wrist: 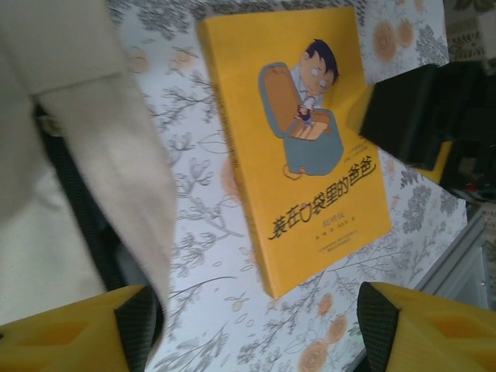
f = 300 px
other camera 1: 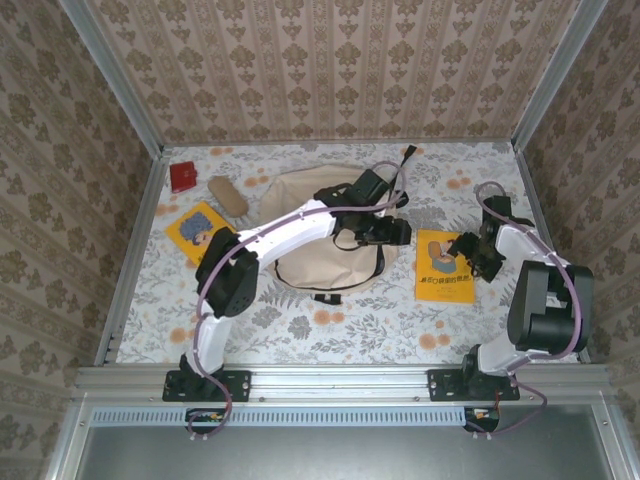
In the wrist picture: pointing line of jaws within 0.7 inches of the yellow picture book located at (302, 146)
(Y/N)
N

